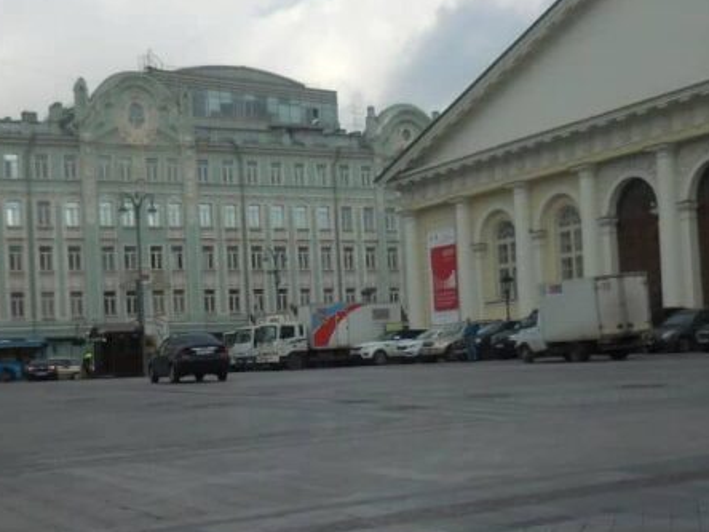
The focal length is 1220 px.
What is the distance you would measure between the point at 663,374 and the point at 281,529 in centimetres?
2112

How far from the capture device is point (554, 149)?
59.0m

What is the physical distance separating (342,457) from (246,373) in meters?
38.3

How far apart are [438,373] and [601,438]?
23500 mm

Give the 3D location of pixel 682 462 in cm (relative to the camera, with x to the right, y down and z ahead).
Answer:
(320, 193, 1194)

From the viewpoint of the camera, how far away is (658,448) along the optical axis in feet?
43.3

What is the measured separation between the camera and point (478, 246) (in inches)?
2580

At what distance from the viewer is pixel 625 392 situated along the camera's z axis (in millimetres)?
22538

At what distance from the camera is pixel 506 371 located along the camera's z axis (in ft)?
117

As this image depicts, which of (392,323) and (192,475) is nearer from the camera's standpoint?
(192,475)

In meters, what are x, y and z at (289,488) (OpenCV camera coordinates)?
(-0.61, 2.07, 11.26)

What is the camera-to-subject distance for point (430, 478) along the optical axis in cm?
1155

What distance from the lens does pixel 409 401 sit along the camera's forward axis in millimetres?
22617

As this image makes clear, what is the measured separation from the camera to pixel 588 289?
4186 centimetres

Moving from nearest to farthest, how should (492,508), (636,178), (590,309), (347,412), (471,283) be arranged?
(492,508) → (347,412) → (590,309) → (636,178) → (471,283)

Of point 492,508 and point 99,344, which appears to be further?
point 99,344

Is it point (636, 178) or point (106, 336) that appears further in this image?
point (106, 336)

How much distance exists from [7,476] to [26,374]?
57.6 m

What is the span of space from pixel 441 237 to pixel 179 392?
37.3m

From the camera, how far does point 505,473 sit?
11654 millimetres

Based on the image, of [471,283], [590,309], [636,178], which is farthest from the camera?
[471,283]

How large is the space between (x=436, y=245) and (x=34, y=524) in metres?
59.0

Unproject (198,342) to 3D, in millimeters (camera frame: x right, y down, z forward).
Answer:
(-5144, 2541, 39919)
